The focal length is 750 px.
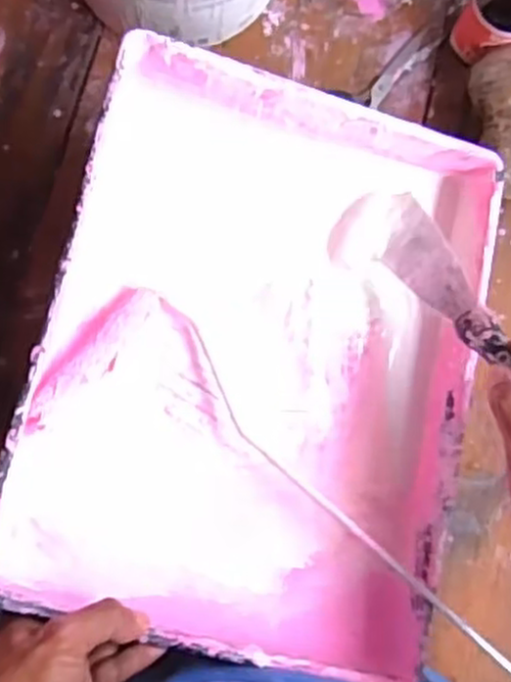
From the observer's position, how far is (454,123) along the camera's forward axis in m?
0.602

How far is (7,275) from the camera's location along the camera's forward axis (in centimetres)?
56.7

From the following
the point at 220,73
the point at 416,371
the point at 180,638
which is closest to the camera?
the point at 180,638

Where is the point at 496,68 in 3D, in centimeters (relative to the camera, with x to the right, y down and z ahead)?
(17.9, -20.3, 54.4)

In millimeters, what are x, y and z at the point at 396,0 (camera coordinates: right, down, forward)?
(120, -286, 605)

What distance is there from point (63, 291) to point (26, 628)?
17.6 cm

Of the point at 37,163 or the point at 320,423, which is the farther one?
the point at 37,163

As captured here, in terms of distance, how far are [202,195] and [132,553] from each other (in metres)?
0.237

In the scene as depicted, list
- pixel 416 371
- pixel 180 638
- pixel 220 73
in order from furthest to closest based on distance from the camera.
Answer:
pixel 416 371 → pixel 220 73 → pixel 180 638

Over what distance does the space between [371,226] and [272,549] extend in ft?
0.745

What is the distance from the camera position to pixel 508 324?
1.924 ft

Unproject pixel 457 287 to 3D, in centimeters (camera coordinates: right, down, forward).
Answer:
(13.0, -3.6, 49.0)

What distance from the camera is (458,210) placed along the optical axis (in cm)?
55.4

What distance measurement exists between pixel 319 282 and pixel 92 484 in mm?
205

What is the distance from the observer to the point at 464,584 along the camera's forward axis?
1.886 ft

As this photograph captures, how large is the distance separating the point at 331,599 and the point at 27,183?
1.228 feet

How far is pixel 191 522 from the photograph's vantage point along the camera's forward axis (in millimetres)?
468

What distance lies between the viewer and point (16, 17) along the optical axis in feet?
1.924

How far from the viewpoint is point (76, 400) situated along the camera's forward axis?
442mm

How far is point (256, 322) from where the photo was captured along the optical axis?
51.2 centimetres

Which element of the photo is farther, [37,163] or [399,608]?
[37,163]

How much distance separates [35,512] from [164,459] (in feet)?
0.266
